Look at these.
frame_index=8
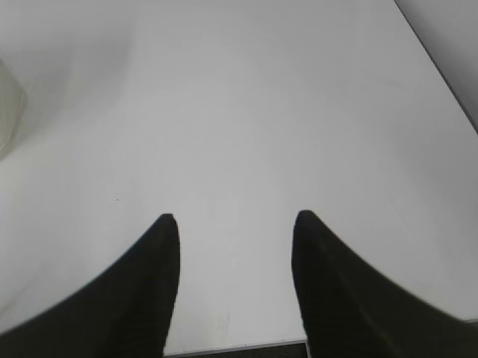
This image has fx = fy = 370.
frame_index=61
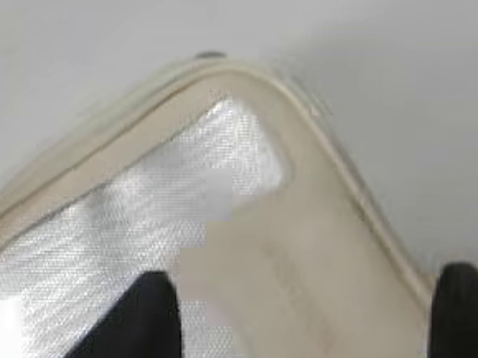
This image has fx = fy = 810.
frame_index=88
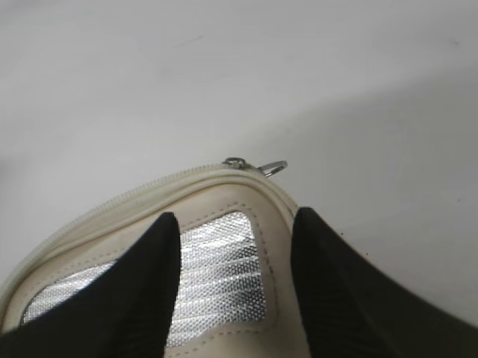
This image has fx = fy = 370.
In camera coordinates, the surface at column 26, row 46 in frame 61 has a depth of 17.7 inches.
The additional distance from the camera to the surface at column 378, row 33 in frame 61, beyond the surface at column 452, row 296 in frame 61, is 11.9 inches.
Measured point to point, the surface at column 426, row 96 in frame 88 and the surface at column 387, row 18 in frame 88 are 2.9 inches apart.
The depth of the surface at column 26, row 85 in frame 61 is 17.1 inches.
